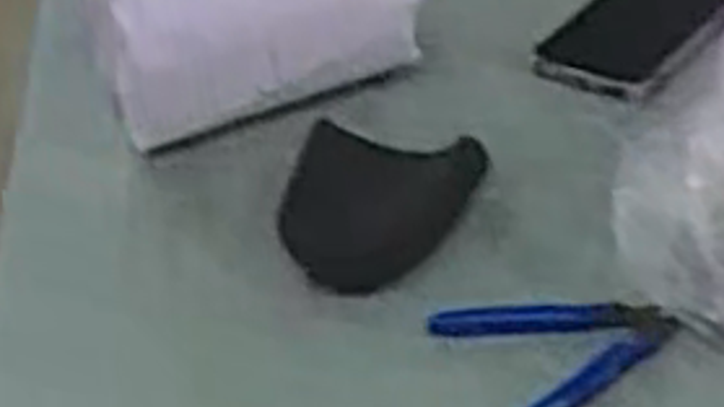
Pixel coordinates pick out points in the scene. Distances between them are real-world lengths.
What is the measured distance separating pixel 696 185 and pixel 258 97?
303 mm

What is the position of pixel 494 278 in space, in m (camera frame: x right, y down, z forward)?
(0.067, 0.038, 0.794)

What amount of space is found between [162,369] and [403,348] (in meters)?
0.129

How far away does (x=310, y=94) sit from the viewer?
95.2 centimetres

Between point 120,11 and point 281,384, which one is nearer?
point 281,384

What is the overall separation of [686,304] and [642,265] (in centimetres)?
3.2

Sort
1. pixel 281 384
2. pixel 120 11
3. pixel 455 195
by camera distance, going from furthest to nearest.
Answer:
1. pixel 120 11
2. pixel 455 195
3. pixel 281 384

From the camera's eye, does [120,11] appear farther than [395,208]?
Yes

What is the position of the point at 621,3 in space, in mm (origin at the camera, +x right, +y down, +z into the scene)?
(163, -126, 989)

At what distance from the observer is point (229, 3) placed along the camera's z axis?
36.69 inches

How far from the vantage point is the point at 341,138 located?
2.978ft

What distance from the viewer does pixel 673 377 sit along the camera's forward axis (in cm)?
72.7

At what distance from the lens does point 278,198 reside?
87.6 cm

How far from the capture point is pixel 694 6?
0.979m

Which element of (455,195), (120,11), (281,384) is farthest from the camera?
(120,11)

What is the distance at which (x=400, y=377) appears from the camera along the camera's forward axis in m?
0.750

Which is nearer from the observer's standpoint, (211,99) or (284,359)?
(284,359)

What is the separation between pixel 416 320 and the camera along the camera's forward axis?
0.779 meters

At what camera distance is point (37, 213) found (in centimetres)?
92.2

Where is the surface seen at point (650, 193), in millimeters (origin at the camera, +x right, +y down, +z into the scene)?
(145, -5, 794)

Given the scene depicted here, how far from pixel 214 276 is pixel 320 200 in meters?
0.071

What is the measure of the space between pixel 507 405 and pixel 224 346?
16.4cm

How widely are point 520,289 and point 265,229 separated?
0.513ft
